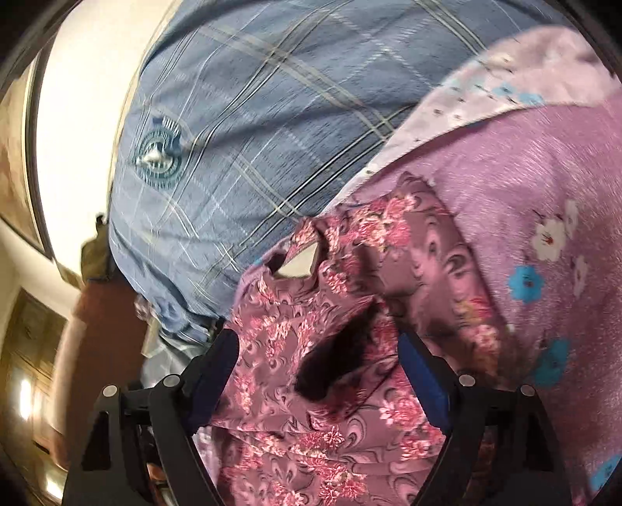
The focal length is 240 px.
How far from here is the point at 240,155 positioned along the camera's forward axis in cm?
27.7

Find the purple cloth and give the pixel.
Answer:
[544, 175]

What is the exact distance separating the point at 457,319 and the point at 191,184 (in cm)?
37.6

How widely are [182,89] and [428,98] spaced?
1.008 ft

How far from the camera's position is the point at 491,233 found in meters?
0.116

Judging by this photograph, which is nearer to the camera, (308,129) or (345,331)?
(345,331)

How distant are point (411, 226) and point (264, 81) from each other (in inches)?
8.71

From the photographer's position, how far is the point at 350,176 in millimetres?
256

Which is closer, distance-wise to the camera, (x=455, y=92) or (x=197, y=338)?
(x=455, y=92)

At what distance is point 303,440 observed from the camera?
15.7cm

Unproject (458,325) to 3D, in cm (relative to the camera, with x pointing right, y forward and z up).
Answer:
(7.7, 11.0, -3.3)

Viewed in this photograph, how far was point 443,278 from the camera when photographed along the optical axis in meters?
0.131

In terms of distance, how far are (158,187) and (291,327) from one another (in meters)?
0.339

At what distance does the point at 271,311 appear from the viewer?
30.0 cm

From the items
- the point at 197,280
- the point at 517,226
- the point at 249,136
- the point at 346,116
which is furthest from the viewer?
the point at 197,280

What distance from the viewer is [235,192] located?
1.019 ft

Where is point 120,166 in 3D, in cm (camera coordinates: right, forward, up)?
(-40.6, 34.7, 20.7)

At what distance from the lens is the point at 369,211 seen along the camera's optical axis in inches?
9.05
